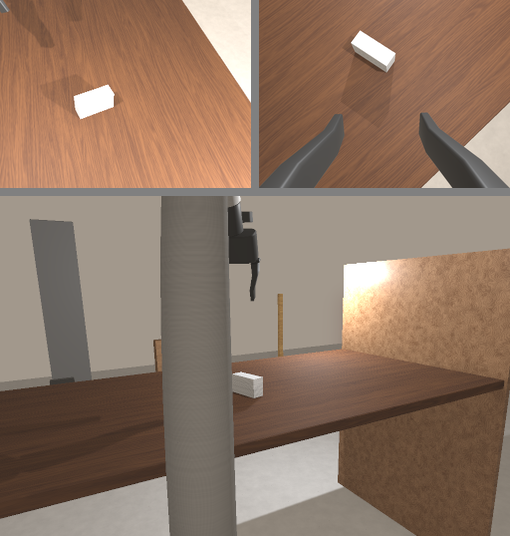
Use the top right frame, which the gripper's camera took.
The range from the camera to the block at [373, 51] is 42.8 cm.
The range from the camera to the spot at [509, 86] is 46.9 cm.
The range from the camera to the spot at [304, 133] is 46.0 cm.
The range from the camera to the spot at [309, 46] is 49.3 cm.
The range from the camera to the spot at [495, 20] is 49.5 cm.
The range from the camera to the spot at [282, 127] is 46.3 cm.
